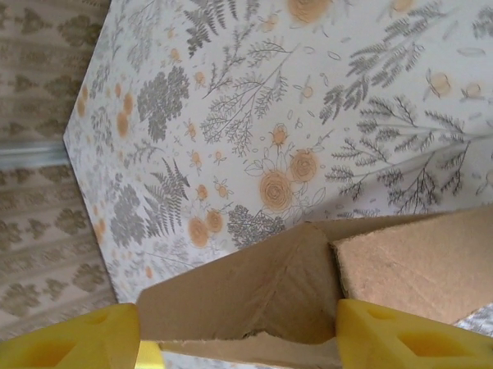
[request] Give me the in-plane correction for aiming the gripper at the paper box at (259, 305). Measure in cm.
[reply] Right 0.7 cm, then up 0.2 cm.
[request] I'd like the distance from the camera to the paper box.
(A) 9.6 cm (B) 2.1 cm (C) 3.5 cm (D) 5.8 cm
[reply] (A) 9.6 cm
